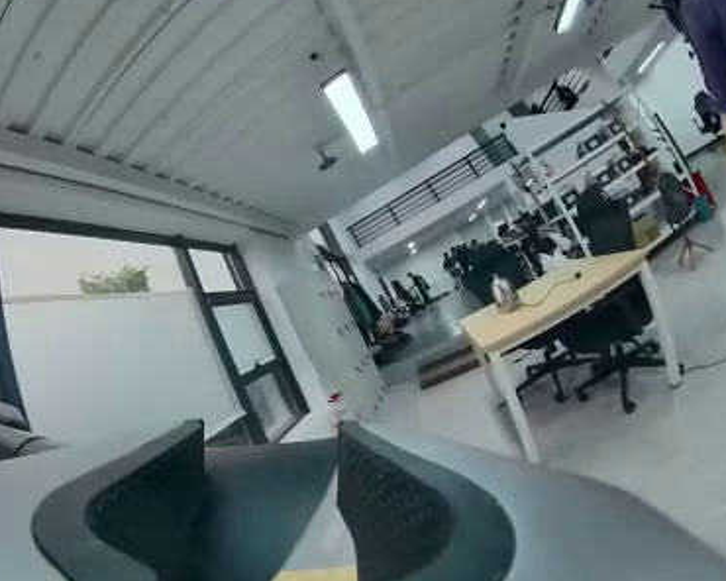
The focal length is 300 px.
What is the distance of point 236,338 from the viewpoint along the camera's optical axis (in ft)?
8.831

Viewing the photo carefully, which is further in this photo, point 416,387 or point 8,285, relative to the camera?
point 416,387

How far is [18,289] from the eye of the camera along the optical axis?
3.020 feet

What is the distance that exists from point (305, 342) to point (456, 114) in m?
3.560

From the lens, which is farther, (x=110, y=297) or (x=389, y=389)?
(x=389, y=389)

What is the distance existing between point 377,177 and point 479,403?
305.6cm

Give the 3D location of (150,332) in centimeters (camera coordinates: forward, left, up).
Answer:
(176.3, 152.2, -33.3)

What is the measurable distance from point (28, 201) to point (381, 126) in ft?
10.363

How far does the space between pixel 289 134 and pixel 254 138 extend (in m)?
0.364

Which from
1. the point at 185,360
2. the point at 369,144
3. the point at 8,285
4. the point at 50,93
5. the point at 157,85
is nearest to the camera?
the point at 50,93

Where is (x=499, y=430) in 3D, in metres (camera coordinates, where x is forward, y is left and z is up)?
(2.022, -0.993, -0.962)

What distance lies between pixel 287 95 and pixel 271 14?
2.363ft

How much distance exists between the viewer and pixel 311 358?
3.101 metres

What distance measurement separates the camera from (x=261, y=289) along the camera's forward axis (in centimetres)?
329.3

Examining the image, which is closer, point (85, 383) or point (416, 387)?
point (85, 383)

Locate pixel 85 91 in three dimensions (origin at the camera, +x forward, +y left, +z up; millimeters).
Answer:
(948, 1445, 1145)

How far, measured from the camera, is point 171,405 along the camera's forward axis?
1684mm

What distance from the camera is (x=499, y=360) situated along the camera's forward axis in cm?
148.9

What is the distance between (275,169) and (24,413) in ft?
9.670

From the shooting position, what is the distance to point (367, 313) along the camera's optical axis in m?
4.504

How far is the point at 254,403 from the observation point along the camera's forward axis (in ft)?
8.534

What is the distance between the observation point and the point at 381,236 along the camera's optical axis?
5.738m

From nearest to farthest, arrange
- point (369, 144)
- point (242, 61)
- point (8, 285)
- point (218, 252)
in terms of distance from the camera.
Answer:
point (8, 285) → point (242, 61) → point (369, 144) → point (218, 252)
